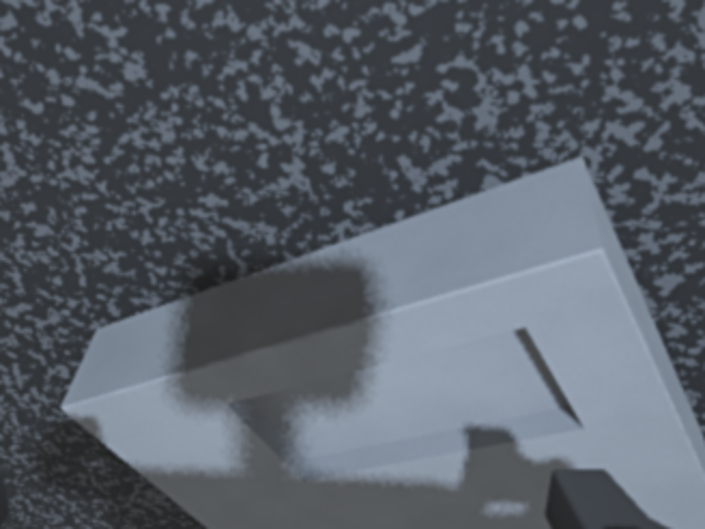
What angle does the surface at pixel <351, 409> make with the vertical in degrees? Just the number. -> 90
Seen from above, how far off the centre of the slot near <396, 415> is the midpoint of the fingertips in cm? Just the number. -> 4.7
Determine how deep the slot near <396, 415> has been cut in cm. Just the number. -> 0.7
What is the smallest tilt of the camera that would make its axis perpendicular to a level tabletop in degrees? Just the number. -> 44
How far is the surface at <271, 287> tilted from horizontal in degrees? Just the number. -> 90
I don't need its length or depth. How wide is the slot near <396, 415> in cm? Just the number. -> 4.0
